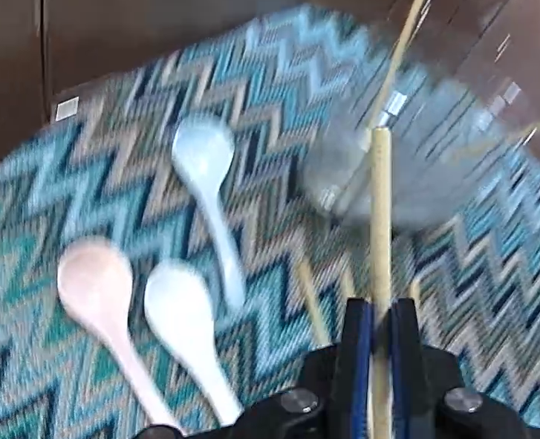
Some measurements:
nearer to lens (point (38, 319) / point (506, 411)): Point (506, 411)
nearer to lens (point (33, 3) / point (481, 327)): Point (33, 3)
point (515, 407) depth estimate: 12.4 in
